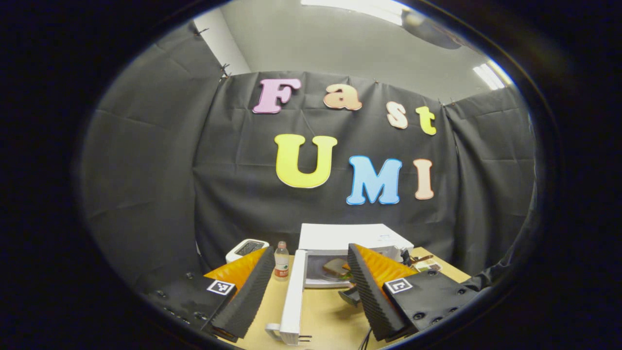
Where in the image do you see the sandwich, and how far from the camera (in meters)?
(336, 267), 0.574 meters

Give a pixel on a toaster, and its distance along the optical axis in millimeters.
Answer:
(247, 248), 538 millimeters

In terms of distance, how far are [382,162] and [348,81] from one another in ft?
2.357

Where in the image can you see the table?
(330,316)

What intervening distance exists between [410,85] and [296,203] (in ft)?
7.791

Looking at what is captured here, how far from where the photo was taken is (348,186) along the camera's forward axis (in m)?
0.854

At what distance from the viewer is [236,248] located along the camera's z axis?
51.8cm

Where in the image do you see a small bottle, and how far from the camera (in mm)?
[280,254], 541 mm

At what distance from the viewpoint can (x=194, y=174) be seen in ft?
2.392

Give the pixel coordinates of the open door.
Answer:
[293, 296]

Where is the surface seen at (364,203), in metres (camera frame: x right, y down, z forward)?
(0.308, 0.168, 0.855)

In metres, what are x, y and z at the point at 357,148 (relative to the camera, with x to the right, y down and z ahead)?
(0.273, -0.203, 0.882)

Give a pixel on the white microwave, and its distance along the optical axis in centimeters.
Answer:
(347, 236), 56.4 centimeters

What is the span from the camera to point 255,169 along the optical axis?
791mm

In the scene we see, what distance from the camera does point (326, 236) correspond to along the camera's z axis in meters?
0.567

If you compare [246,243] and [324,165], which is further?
[324,165]

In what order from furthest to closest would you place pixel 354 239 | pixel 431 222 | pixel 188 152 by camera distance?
pixel 431 222 → pixel 188 152 → pixel 354 239

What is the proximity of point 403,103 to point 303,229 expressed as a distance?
1.240 m

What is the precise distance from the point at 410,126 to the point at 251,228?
4.283 ft

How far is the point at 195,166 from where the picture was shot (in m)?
0.733

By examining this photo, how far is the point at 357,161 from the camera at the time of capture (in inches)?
34.18

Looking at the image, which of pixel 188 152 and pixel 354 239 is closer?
pixel 354 239

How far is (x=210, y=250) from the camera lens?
72.3 centimetres
